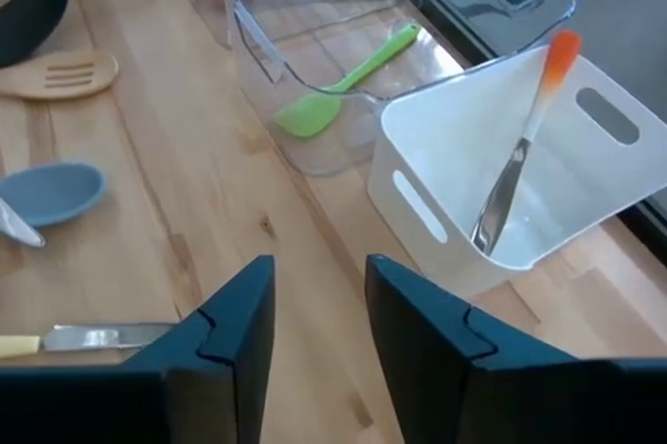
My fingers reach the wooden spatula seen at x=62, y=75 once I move 8.5 inches left, 1.1 inches up and 12.2 inches forward.
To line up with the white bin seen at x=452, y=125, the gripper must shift right.
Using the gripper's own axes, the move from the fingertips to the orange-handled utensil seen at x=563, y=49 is 8.1 inches right, 2.0 inches up and 10.2 inches forward.
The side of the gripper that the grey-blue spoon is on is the left.
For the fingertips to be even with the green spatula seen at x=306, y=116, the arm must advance 11.7 inches.
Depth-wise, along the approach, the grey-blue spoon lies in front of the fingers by 7.9 inches.
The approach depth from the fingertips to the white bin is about 9.8 inches.
